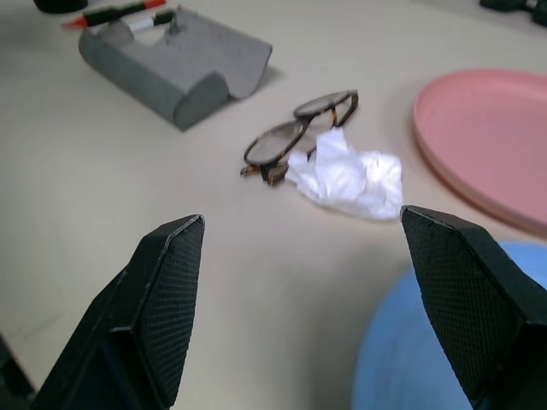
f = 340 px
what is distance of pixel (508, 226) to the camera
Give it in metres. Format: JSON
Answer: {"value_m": 0.22}
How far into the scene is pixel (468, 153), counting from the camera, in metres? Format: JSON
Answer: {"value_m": 0.26}
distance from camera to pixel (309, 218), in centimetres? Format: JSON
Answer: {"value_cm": 23}
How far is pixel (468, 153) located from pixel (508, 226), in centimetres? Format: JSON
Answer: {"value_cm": 7}
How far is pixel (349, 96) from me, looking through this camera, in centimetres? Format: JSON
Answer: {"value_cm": 30}
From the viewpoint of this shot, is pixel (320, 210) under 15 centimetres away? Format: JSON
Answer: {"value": false}
